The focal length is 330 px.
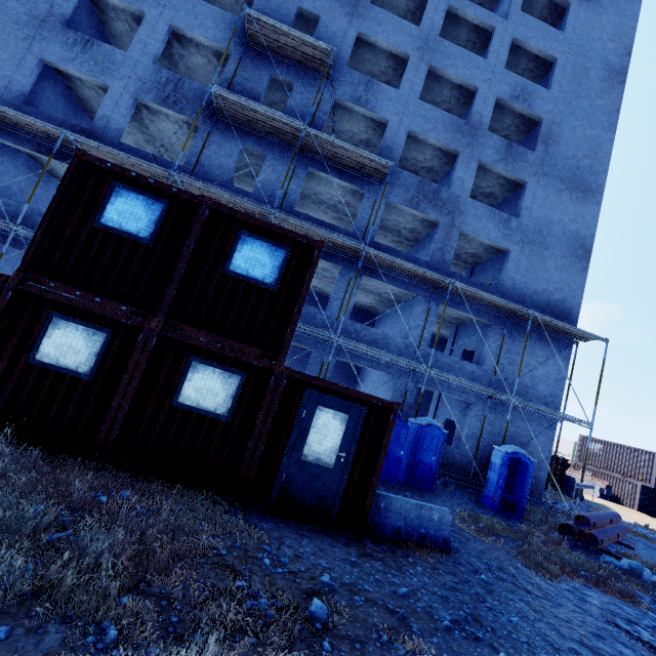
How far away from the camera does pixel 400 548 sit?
627 centimetres

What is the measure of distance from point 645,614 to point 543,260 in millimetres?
14491

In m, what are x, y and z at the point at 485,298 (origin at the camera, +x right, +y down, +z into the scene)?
(7.19, -1.33, 14.98)

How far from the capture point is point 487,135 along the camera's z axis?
56.4 feet

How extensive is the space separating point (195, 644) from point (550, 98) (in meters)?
25.6

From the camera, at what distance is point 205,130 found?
14.7 meters

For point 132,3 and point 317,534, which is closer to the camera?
point 317,534

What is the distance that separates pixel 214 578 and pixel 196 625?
75 cm

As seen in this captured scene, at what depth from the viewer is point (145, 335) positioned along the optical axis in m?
5.89

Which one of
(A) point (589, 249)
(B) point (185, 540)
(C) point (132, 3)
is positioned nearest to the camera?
(B) point (185, 540)

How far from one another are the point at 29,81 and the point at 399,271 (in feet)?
57.8

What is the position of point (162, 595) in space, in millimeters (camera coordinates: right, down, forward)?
(-1700, 2743, 3369)

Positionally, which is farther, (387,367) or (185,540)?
(387,367)

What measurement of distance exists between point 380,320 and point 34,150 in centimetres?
1908

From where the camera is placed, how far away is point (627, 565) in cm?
962

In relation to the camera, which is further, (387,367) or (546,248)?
(546,248)

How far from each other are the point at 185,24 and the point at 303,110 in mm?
6534

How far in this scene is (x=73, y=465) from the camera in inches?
211

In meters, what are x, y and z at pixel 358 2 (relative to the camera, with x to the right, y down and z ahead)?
(1.54, -16.62, 16.75)

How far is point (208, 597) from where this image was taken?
139 inches

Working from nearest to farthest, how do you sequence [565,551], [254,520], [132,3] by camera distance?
[254,520], [565,551], [132,3]

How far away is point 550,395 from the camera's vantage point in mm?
16188

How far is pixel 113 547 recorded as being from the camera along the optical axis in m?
3.63
